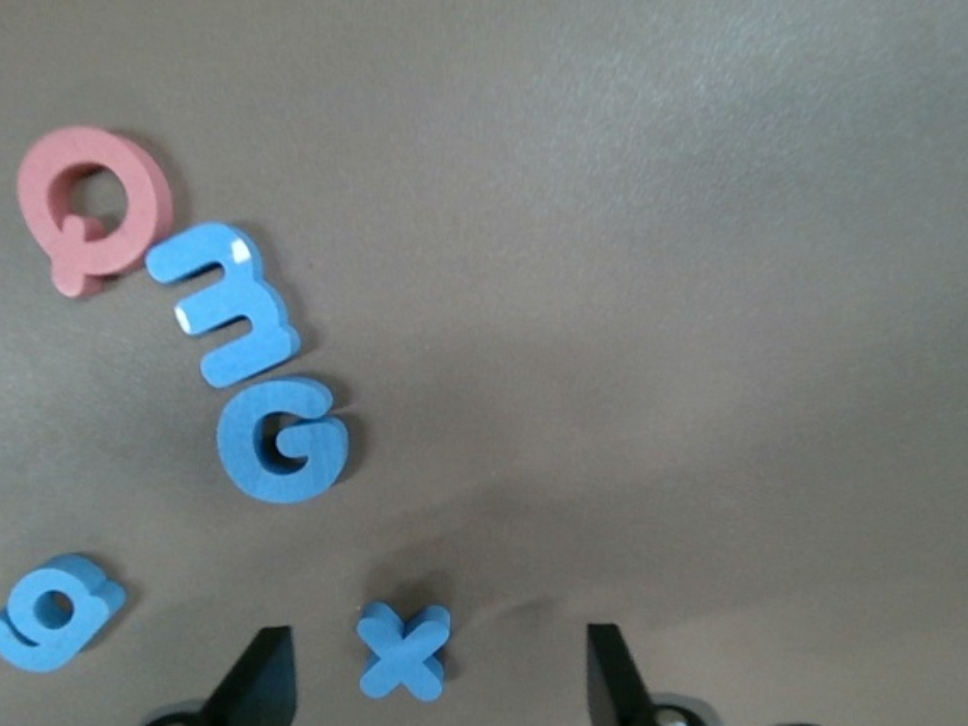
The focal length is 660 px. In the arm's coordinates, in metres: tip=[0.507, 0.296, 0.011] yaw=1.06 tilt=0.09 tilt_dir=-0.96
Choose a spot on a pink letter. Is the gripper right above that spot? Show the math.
Pink letter: pixel (68, 153)
Spot straight below the gripper: (442, 634)
Gap right in the image ~ -0.082 m
Gap up in the image ~ 0.120 m
Image right, in the arm's axes = (cos(yaw), sin(yaw)) = (cos(1.06), sin(1.06)) = (0.489, 0.872)
Image up, in the arm's axes = (-sin(yaw), cos(yaw)) = (-0.872, 0.489)
Move = gap right * image right + gap up * image up = -0.082 * (0.489, 0.872) + 0.120 * (-0.872, 0.489) = (-0.145, -0.013) m
Goal = tip + move = (0.507, 0.296) + (-0.145, -0.013) = (0.362, 0.283) m
Length of the move = sqrt((-0.145)**2 + (-0.013)**2) = 0.146 m
Lined up (within 0.02 m)? 0.146 >= 0.02, so no
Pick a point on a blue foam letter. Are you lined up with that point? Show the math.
Blue foam letter: pixel (201, 247)
Spot straight below the gripper: (442, 634)
Gap right in the image ~ -0.054 m
Gap up in the image ~ 0.098 m
Image right, in the arm's axes = (cos(yaw), sin(yaw)) = (cos(1.06), sin(1.06)) = (0.489, 0.872)
Image up, in the arm's axes = (-sin(yaw), cos(yaw)) = (-0.872, 0.489)
Move = gap right * image right + gap up * image up = -0.054 * (0.489, 0.872) + 0.098 * (-0.872, 0.489) = (-0.112, 0.001) m
Goal = tip + move = (0.507, 0.296) + (-0.112, 0.001) = (0.395, 0.297) m
Length of the move = sqrt((-0.112)**2 + 0.001**2) = 0.112 m
Lined up (within 0.02 m)? 0.112 >= 0.02, so no
